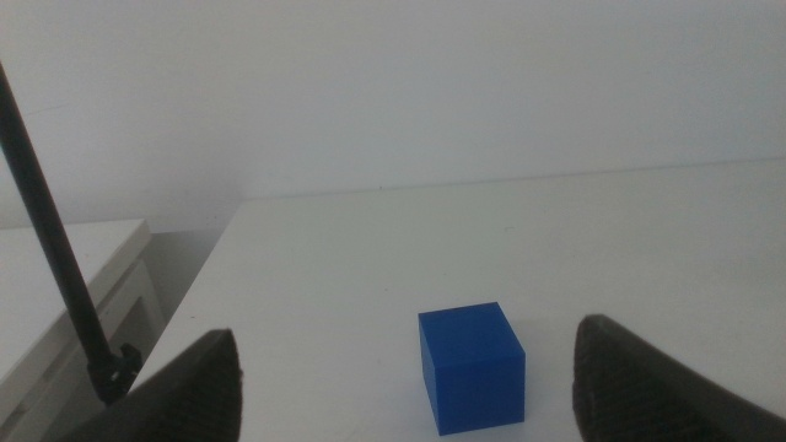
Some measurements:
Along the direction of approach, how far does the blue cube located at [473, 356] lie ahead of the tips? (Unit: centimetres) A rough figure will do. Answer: Around 15 centimetres forward.
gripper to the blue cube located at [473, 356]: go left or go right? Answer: Right, that's it.
